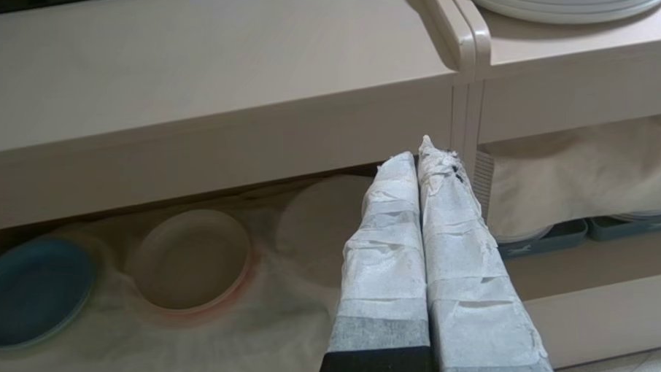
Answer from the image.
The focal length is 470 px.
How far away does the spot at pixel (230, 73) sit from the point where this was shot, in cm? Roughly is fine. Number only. 45
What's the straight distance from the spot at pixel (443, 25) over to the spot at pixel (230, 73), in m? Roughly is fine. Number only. 0.20
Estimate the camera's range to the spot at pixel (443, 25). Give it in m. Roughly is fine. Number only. 0.43
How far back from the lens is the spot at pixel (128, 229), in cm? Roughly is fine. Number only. 90
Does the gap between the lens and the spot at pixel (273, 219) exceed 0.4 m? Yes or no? Yes
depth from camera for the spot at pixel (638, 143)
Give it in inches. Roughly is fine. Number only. 26
